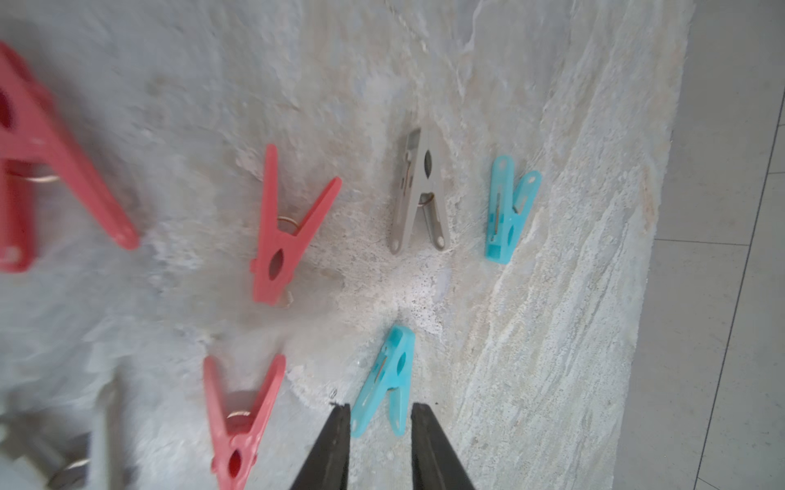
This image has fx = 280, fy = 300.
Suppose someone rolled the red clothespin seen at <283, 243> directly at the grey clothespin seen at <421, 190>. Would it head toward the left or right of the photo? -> right
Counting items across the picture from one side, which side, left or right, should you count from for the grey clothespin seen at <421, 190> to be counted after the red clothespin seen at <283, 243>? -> left
